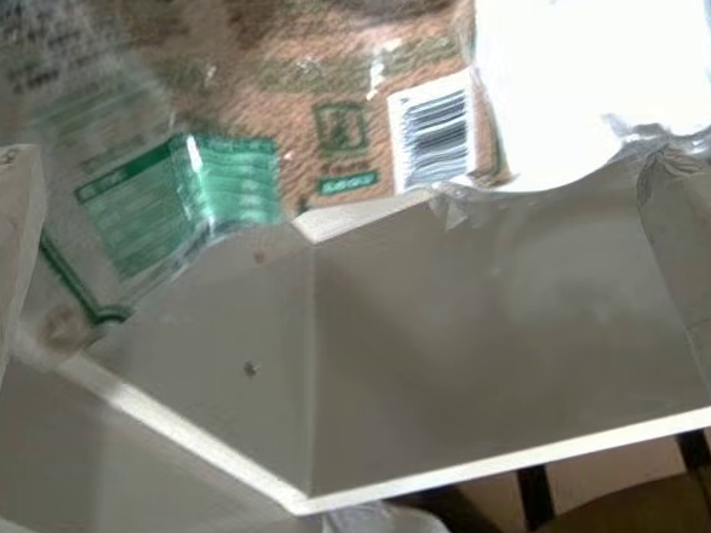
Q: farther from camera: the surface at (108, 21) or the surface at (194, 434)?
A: The surface at (194, 434) sits farther back.
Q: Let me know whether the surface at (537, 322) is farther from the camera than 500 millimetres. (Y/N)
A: N
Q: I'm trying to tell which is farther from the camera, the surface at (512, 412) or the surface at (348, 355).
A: The surface at (348, 355) is the more distant one.
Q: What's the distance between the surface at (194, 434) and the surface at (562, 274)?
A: That's roughly 169 millimetres.
